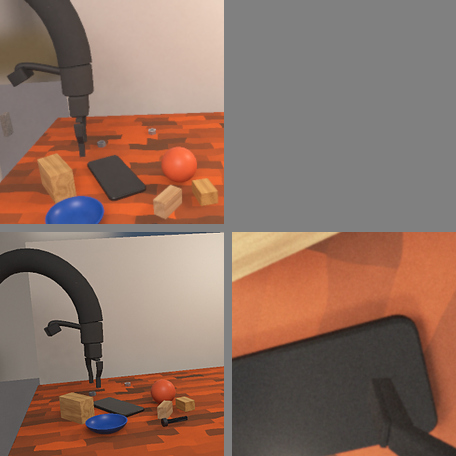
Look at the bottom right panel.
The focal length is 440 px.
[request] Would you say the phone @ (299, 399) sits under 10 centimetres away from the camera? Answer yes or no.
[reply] No.
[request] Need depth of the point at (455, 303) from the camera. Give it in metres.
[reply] 0.234 metres.
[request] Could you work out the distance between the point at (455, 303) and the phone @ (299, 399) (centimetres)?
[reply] 9.6 centimetres.
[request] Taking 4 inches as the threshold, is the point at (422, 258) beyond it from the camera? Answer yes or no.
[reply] Yes.
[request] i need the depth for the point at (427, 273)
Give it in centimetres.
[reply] 22.6 centimetres.
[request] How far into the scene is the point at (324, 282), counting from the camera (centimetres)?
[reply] 22.4 centimetres.
